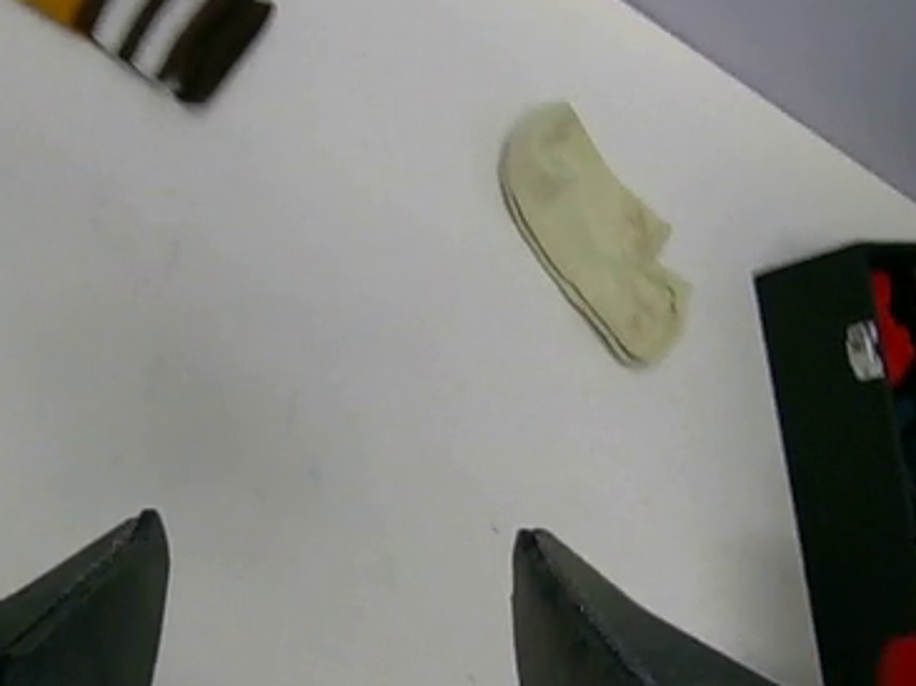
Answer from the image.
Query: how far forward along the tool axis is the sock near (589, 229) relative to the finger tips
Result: Approximately 35 cm.
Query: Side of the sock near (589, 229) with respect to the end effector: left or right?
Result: From what I can see, right.
